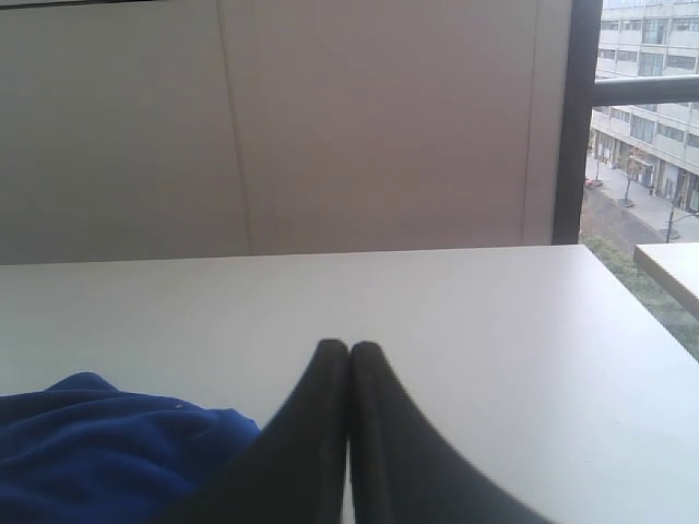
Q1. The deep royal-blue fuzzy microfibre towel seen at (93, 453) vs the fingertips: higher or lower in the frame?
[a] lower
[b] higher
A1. [a] lower

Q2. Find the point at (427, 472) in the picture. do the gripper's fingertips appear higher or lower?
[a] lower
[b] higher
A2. [b] higher

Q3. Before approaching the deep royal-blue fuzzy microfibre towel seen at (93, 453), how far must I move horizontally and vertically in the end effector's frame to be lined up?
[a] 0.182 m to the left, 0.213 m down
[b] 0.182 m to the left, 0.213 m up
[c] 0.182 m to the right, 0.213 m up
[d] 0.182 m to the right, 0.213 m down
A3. [a] 0.182 m to the left, 0.213 m down

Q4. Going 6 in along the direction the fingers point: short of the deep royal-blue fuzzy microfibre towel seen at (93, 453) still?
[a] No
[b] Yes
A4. [b] Yes

